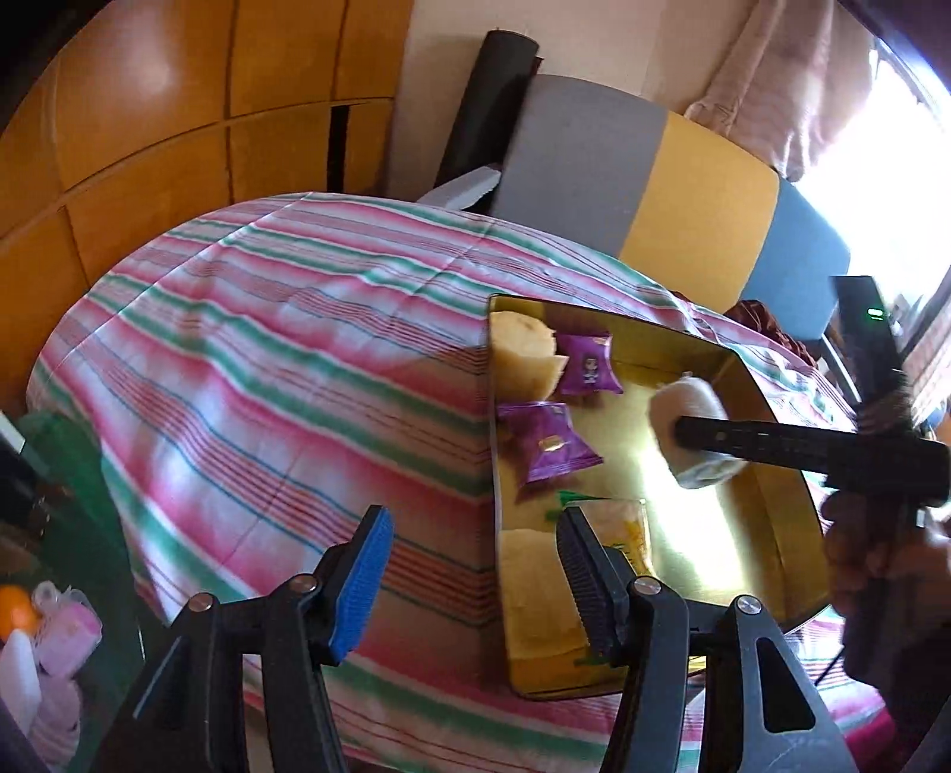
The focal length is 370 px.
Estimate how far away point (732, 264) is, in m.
0.749
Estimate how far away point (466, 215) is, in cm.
46.3
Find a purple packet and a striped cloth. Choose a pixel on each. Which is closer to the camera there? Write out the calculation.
Purple packet: at (553, 449), depth ≈ 21.6 cm
Striped cloth: at (275, 368), depth ≈ 25.7 cm
Compare the depths: 21.6 < 25.7
Closer: purple packet
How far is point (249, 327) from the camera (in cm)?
27.7
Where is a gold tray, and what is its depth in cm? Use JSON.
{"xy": [744, 535], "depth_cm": 23.1}
